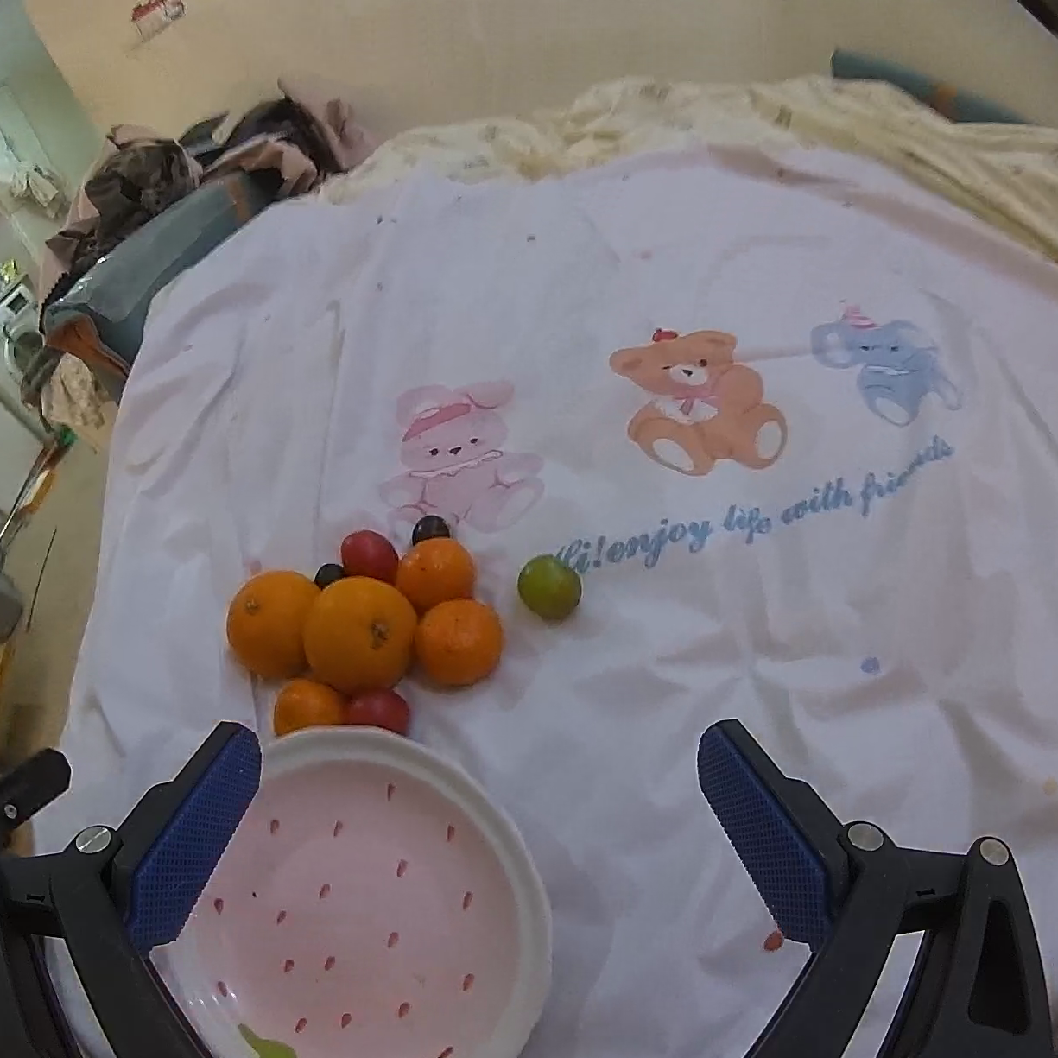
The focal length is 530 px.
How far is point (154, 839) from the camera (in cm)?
6.4
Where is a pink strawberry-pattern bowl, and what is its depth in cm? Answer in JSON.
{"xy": [359, 960], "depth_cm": 20.0}
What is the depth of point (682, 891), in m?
0.180
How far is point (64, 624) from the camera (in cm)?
123.3
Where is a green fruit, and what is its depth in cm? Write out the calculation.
Position in the image: (551, 590)
Edges: (523, 568), (575, 608)
Apparent size = √((575 − 523)² + (608 − 568)²) = 66 px
Actual size ≈ 3.3 cm
Distance from the camera = focal length × actual size / apparent size = 530 × 3.3 / 66 = 26.5 cm
